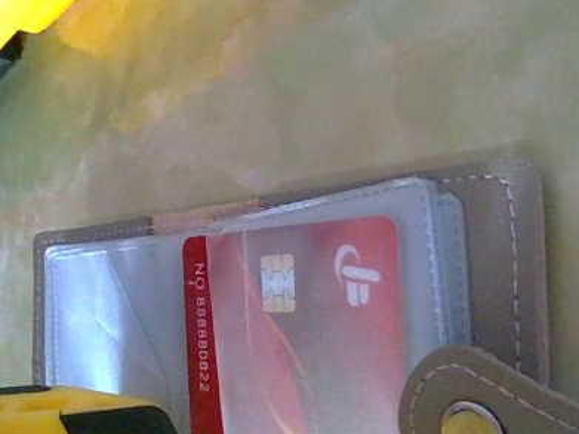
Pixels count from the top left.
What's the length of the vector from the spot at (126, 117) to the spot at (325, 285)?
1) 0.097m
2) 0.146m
1)
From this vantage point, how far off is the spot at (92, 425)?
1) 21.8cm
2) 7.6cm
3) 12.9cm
3)
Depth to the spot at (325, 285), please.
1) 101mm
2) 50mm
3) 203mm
1)
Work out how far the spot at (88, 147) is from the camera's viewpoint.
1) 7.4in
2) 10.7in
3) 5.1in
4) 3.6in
1)
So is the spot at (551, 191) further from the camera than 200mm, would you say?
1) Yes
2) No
2)
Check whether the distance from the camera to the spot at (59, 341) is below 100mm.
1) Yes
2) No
2)
